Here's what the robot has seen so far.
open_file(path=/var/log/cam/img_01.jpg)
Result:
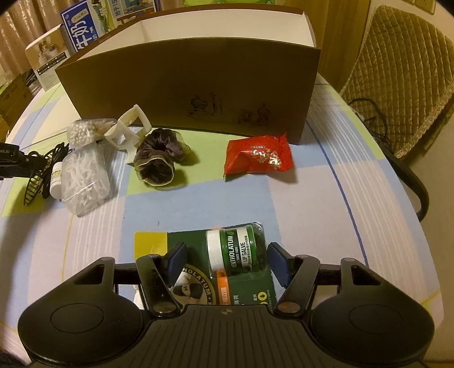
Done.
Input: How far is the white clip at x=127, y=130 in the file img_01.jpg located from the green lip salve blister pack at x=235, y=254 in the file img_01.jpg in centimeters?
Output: 14.9cm
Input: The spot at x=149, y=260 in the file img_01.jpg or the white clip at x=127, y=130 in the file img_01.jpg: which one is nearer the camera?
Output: the spot at x=149, y=260 in the file img_01.jpg
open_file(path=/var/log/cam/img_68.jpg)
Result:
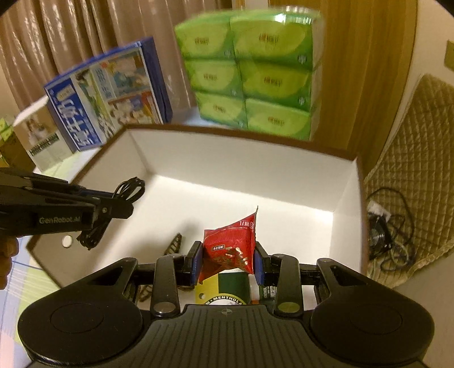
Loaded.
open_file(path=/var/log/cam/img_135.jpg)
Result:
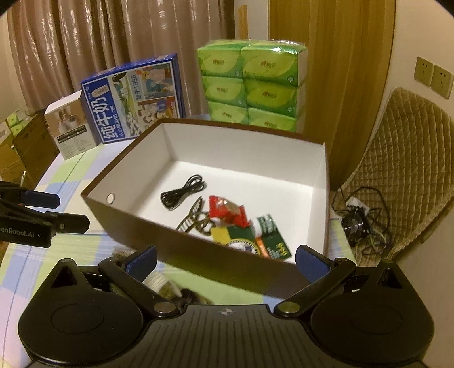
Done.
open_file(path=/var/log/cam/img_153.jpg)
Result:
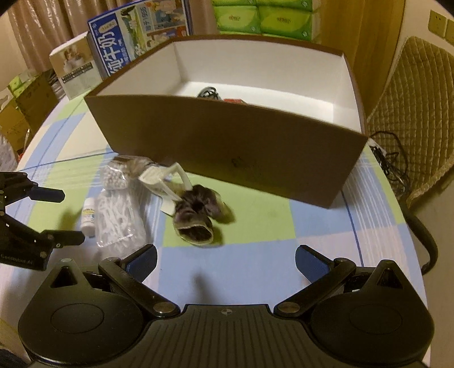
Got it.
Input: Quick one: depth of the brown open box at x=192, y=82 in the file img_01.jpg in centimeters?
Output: 18.9cm
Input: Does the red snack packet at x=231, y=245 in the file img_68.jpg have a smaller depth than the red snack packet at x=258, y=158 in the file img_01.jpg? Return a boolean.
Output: true
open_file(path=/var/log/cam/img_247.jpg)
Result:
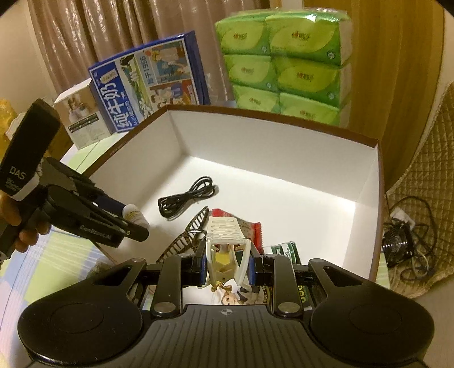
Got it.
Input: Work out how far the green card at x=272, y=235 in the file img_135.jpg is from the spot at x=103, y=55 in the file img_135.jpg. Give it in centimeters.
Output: 157.6cm
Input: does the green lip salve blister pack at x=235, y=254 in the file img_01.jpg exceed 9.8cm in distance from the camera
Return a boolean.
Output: true
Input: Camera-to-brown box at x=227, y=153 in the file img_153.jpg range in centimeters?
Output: 22.1cm
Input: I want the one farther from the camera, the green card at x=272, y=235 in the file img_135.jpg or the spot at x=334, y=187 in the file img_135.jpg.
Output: the spot at x=334, y=187 in the file img_135.jpg
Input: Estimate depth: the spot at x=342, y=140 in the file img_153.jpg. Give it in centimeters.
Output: 15.1cm
